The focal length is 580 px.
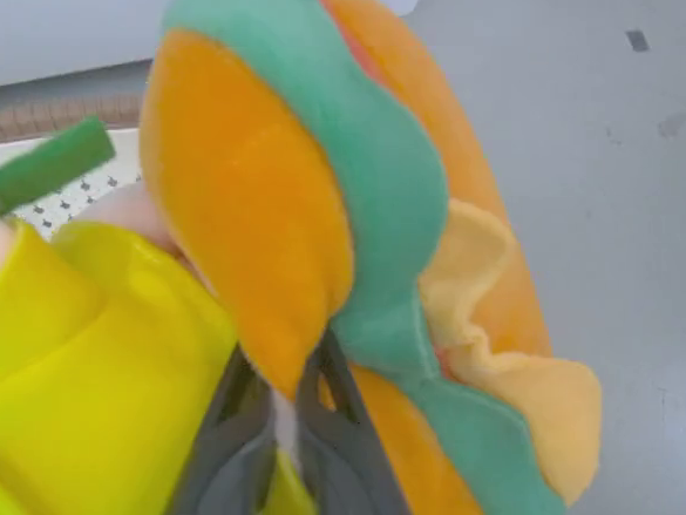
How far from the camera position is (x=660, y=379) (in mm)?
420

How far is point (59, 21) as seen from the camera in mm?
314

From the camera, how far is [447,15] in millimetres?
481

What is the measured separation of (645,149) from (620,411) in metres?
0.21

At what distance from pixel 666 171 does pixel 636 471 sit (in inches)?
9.33

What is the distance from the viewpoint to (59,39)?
0.33 m

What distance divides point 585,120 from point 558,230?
0.10m

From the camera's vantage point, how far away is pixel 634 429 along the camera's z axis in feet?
1.32

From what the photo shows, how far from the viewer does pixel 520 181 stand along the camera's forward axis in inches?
17.71

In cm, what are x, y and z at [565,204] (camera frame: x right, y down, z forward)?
(16.7, -3.9, 45.1)

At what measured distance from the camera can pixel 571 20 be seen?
50.8 centimetres

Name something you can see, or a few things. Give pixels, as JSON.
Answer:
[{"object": "plush toy", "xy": [375, 236]}]

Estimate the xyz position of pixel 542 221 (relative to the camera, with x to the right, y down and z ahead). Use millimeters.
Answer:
(147, -26, 443)

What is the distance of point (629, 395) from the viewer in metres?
0.41

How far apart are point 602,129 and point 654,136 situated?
0.154ft
